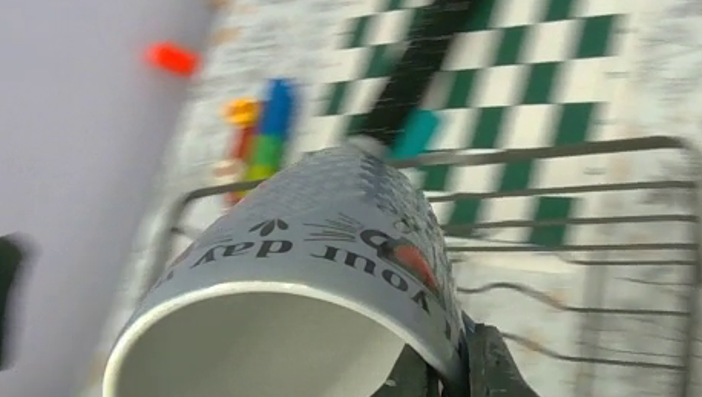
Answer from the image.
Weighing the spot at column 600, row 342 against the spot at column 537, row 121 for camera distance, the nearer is the spot at column 600, row 342.
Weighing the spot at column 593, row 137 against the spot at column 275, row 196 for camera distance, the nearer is the spot at column 275, row 196.
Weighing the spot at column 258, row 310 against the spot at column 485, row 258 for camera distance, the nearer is the spot at column 258, row 310.
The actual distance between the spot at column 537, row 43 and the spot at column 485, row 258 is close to 7.0 inches.
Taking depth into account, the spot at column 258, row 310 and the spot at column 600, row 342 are 11.7 inches apart.
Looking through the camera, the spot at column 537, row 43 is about 20.4 inches away.
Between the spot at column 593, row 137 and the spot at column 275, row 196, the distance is 14.2 inches.
